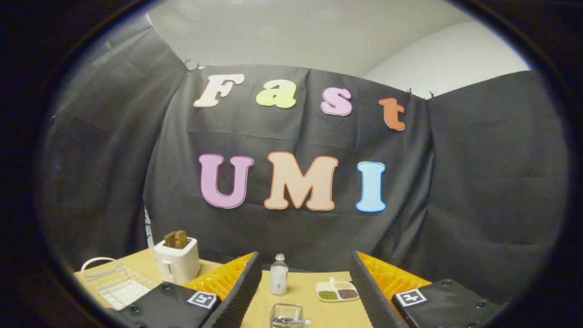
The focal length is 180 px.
* **the surface at 232,137 vs the surface at 319,299 farther:** surface at 232,137
* **proximity winner the surface at 375,114 vs the surface at 307,65:** surface at 375,114
* **the surface at 250,164 distance from lens (mm):** 922
